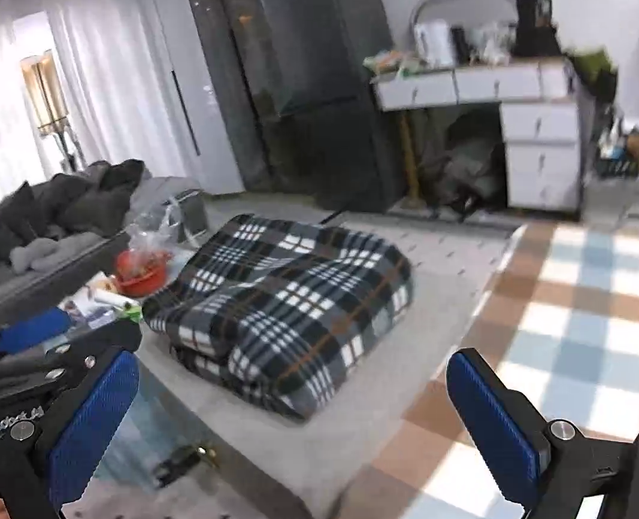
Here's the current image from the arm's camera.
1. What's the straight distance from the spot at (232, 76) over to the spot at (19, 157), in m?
1.92
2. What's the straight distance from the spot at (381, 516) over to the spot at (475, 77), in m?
1.67
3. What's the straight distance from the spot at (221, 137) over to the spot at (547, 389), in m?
2.91
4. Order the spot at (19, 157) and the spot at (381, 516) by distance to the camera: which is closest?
spot at (381, 516)
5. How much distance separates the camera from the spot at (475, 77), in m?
1.41
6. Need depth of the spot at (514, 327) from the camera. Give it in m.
0.43
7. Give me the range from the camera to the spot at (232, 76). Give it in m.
2.42
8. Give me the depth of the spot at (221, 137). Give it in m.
2.81
